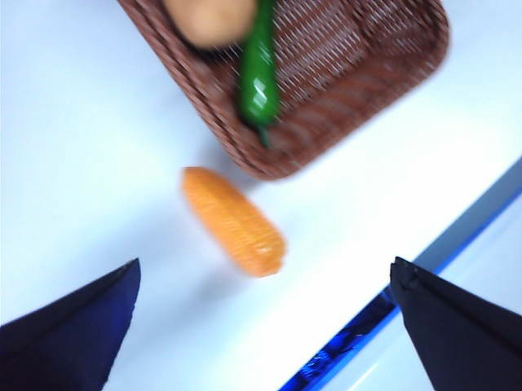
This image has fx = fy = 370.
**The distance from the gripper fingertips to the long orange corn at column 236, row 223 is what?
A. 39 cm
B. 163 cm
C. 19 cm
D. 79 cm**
C

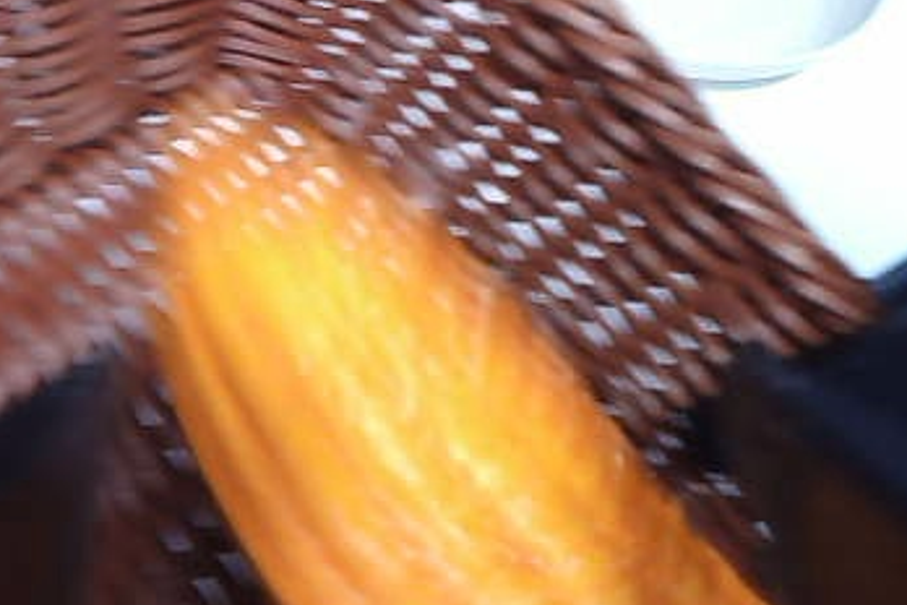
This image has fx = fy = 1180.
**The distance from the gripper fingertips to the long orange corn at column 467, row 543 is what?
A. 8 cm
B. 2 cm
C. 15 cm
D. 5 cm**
A

